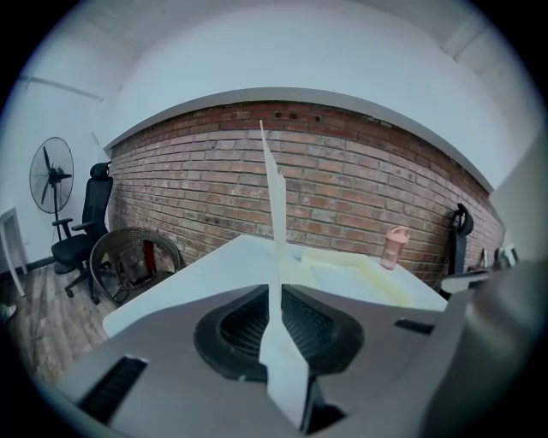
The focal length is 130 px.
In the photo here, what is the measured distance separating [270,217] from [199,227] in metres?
0.42

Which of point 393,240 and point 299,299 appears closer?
point 299,299

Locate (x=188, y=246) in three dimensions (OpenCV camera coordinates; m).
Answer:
(-0.542, 0.172, 0.712)

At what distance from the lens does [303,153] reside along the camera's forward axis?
1.769 ft

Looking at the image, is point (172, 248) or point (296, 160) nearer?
point (296, 160)

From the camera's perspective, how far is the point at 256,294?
0.08 m

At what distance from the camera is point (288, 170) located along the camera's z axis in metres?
0.56

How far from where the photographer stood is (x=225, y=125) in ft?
1.89

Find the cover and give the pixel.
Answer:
(272, 198)

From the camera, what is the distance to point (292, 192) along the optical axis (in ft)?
1.88

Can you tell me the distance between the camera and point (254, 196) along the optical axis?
0.60m

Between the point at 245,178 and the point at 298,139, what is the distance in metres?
0.31

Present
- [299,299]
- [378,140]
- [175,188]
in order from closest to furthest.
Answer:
[299,299] → [378,140] → [175,188]

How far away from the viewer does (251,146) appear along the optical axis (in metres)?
0.57

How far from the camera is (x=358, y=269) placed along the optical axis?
14.57 inches

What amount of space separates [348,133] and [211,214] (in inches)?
31.29

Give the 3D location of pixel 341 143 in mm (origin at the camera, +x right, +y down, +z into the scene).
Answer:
(302, -350, 502)

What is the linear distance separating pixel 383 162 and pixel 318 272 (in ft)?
1.92
